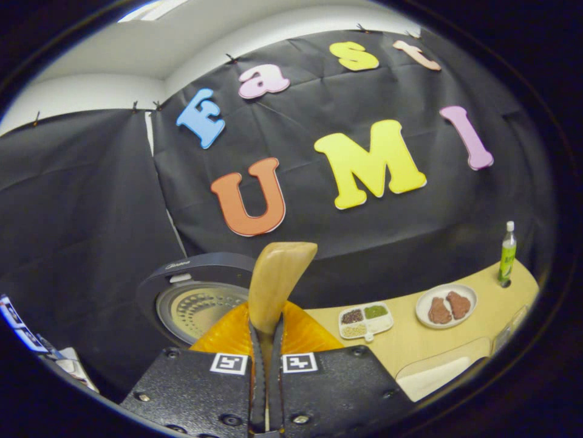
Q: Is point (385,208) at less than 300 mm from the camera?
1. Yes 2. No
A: 2
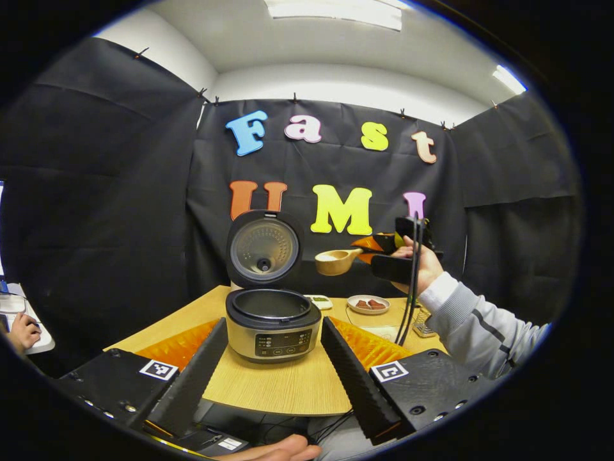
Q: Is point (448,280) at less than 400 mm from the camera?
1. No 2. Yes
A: 2
